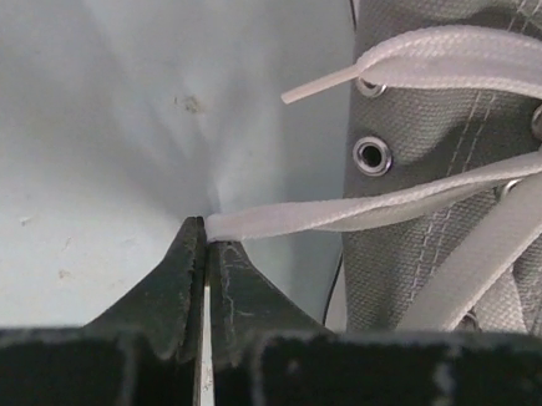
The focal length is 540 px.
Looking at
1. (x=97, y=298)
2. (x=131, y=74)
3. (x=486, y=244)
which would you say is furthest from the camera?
(x=97, y=298)

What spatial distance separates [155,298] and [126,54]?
0.074 meters

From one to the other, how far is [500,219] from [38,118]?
0.376 feet

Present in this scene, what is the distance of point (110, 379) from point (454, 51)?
0.085 metres

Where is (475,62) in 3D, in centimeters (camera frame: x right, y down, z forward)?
(3.5, -2.5, 9.6)

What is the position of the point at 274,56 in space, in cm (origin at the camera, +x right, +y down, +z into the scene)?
(0.1, -3.9, 14.2)

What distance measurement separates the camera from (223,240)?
12.8cm

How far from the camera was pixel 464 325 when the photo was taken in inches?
4.67

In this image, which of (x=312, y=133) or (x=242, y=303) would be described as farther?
(x=312, y=133)

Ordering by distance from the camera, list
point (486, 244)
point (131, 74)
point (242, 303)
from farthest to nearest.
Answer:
point (131, 74), point (486, 244), point (242, 303)

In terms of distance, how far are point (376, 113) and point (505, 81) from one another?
24 millimetres

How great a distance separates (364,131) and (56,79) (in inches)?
3.21

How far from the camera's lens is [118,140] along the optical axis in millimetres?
144

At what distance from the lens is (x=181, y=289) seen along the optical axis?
0.312 ft

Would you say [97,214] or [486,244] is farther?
[97,214]

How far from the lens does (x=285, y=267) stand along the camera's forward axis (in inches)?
6.46

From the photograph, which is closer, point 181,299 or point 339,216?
point 181,299

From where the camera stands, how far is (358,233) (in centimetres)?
12.8

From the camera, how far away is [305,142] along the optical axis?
15.1 centimetres

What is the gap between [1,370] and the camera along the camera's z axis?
0.104 ft

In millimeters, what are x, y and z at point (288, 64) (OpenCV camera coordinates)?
(4, -37, 143)

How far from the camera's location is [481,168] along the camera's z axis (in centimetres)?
10.8

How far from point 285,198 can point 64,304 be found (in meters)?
0.074
